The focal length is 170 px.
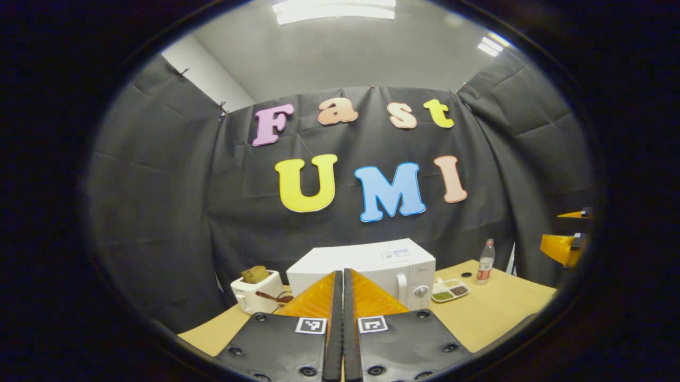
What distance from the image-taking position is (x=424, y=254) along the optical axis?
0.437m

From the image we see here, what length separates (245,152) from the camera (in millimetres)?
983

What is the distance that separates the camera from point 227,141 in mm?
974

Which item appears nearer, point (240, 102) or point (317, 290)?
point (317, 290)

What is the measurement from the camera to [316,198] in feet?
2.948

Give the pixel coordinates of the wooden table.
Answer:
[494,313]

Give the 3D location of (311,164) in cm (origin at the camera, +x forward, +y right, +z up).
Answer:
(95.0, -15.9, 19.7)

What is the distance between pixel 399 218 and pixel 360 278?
80.0 centimetres

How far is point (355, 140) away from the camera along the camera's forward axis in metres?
0.969

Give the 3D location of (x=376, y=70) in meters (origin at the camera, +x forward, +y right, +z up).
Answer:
(1.761, 0.529, 2.004)

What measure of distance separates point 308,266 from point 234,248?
0.654 meters

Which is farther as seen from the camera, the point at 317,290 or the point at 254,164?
the point at 254,164

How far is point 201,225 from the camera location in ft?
2.373

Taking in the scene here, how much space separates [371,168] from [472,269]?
85.5 centimetres

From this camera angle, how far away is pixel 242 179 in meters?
0.920

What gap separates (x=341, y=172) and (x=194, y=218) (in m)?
0.910

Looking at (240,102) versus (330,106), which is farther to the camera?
(240,102)

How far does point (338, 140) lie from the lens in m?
0.972
